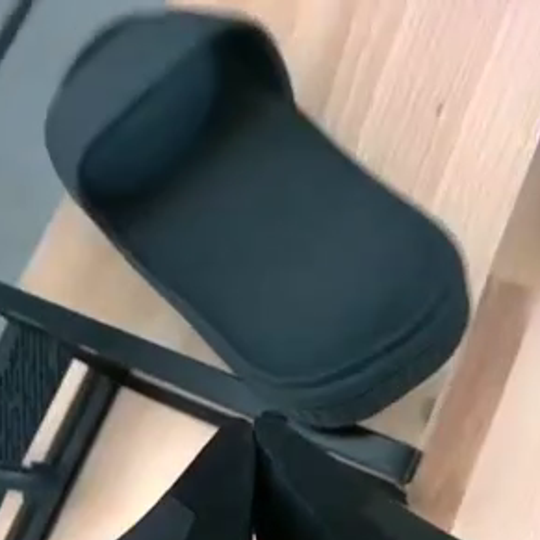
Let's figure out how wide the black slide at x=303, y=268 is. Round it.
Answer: 8 cm
